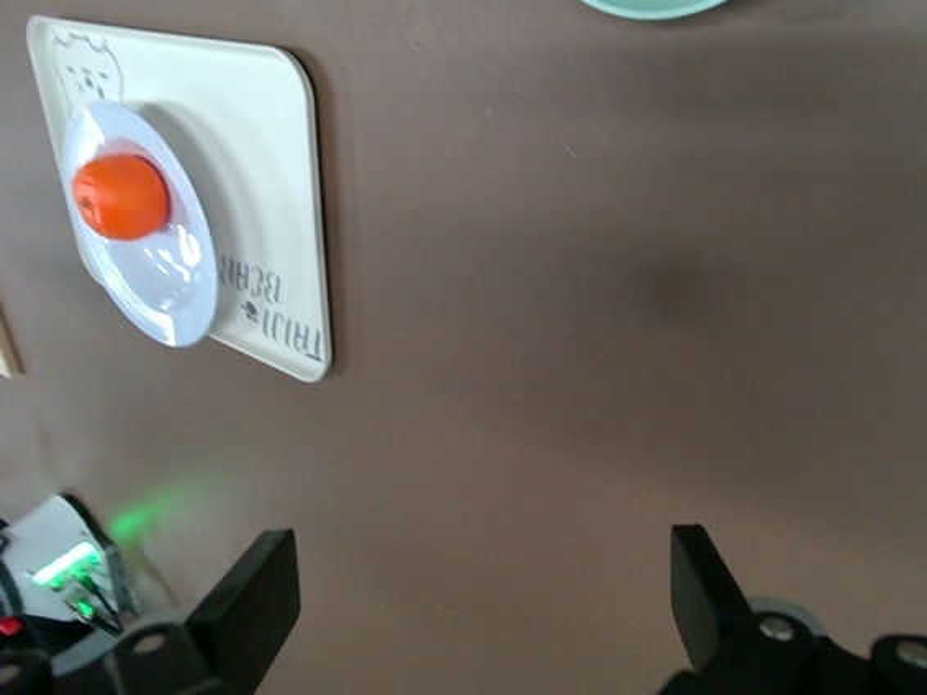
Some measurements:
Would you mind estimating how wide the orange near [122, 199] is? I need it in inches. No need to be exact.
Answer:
Approximately 3 inches.
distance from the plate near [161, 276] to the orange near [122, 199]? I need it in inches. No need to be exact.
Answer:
Approximately 4 inches.
